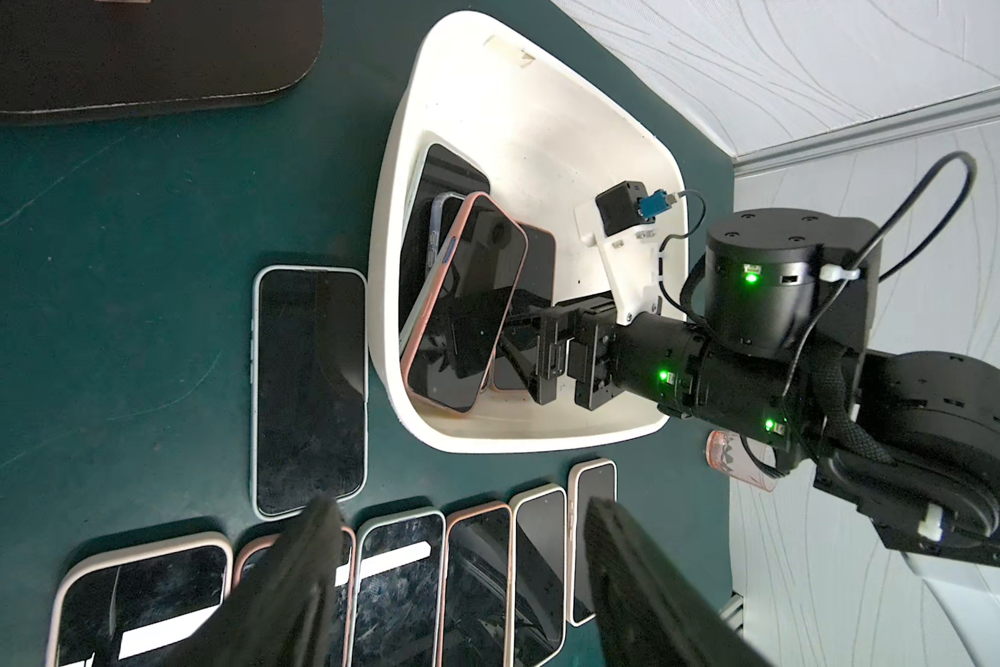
[INFO] forward distance from fingertips along the gripper's pointing direction to the top phone at 465,300: 8 inches.
